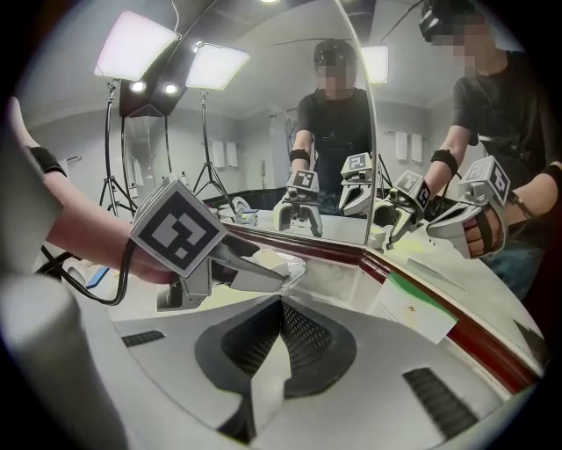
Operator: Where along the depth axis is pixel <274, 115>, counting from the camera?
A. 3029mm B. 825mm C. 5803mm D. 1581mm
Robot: D
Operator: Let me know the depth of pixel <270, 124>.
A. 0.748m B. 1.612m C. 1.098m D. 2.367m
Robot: B
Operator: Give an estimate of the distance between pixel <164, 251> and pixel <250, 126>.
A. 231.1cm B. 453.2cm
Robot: A
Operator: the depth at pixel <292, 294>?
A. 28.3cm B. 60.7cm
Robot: A
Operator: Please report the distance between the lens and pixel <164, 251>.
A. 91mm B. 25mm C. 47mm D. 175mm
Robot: A
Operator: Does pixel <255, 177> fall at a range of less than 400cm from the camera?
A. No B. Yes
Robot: B
